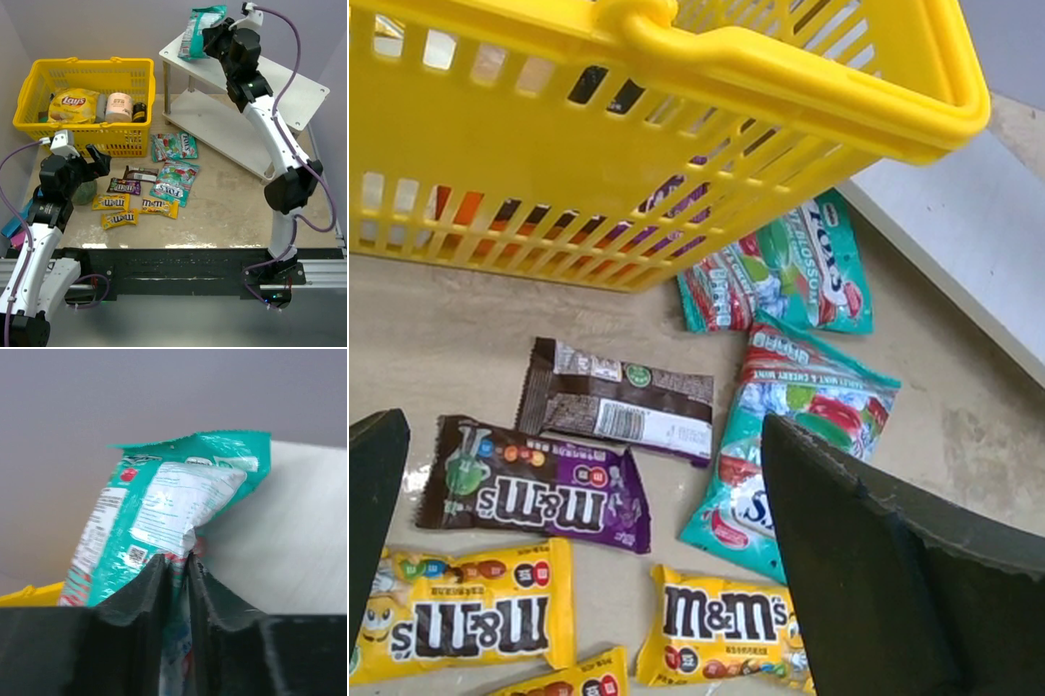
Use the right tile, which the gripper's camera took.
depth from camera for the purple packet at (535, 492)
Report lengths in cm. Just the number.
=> 33.4
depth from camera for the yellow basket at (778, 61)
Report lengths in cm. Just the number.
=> 18.5
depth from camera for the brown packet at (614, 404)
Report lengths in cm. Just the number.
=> 37.1
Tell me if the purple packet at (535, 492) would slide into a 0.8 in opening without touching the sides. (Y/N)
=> N
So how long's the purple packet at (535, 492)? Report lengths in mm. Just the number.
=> 122
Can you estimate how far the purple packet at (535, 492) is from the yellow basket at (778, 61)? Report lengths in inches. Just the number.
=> 9.7
